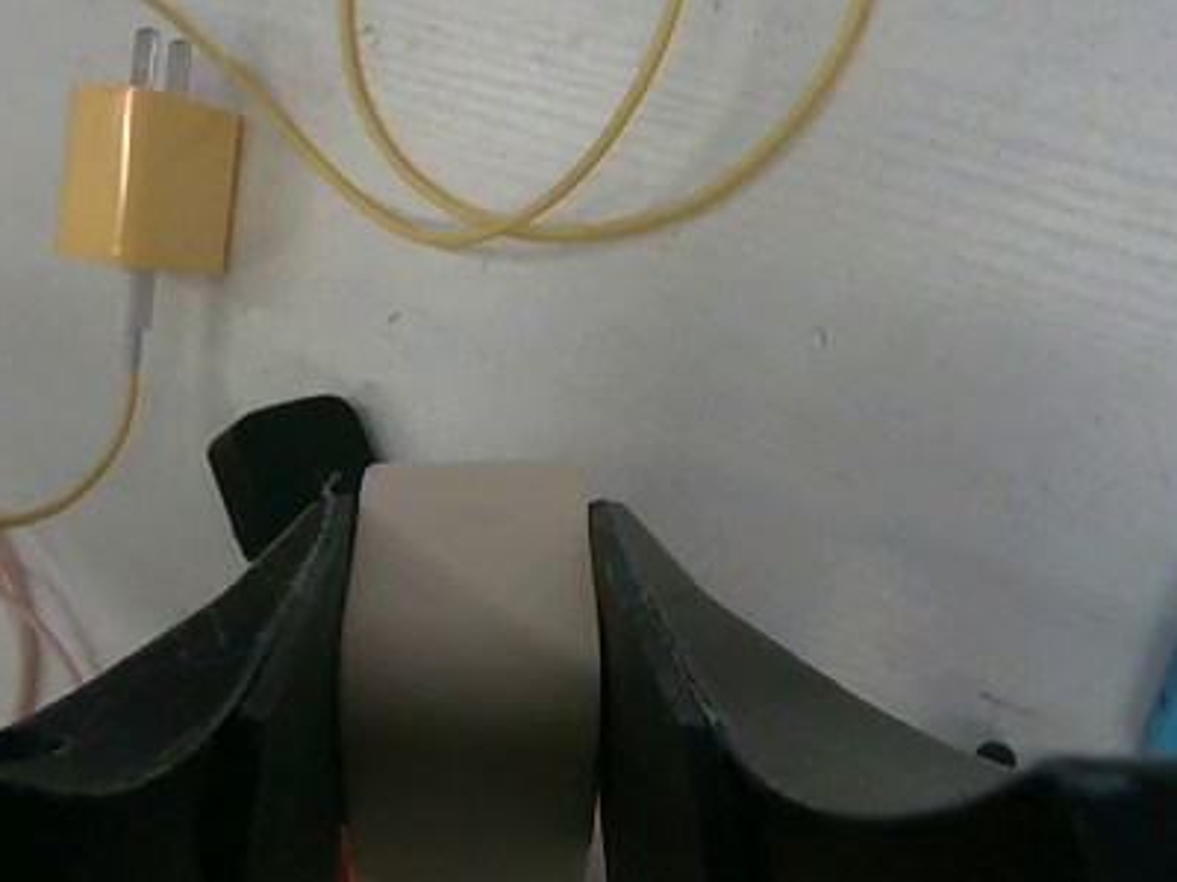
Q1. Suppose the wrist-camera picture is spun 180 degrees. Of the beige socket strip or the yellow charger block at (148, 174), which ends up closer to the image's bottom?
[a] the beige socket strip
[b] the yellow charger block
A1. b

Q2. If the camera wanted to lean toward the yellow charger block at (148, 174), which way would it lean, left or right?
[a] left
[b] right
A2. a

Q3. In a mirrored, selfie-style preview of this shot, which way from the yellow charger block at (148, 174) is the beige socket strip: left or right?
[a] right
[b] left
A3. b

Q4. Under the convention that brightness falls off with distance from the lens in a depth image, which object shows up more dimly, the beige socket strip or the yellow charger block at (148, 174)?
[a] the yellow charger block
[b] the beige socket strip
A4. a

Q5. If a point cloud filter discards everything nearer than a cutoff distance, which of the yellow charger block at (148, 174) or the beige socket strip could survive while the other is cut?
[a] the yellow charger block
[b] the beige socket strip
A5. a

